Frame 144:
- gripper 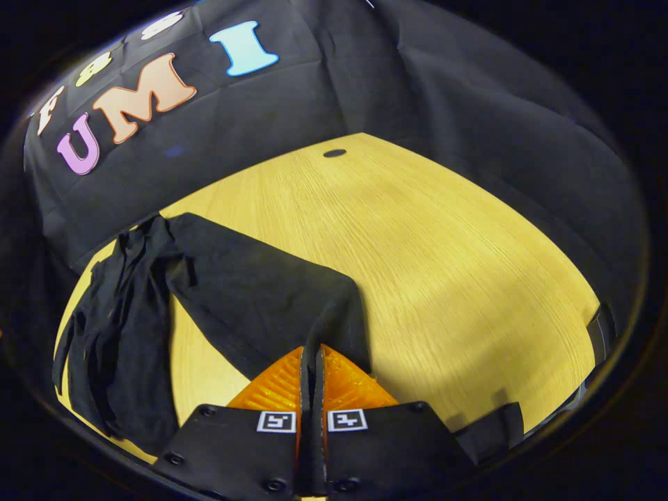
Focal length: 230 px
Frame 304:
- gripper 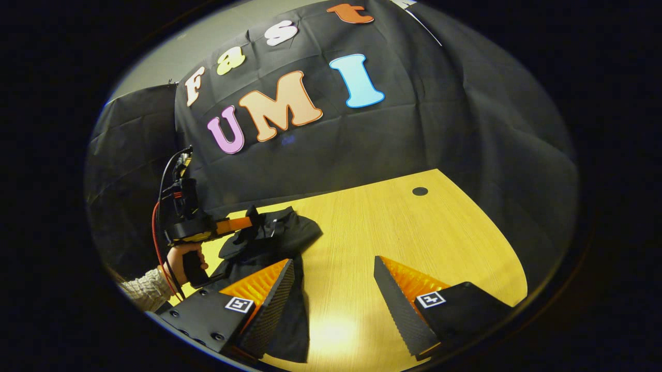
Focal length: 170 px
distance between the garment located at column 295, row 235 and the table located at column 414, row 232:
33 cm
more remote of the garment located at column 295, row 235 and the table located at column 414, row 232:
the garment
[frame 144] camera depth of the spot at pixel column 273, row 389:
9 cm
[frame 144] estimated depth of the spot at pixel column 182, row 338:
19 cm
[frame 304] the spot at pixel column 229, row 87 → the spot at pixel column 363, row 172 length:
93 cm
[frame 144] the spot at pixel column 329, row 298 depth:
20 cm
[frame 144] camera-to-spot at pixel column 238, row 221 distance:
35 cm
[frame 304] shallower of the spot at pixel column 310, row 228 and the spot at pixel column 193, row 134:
the spot at pixel column 310, row 228
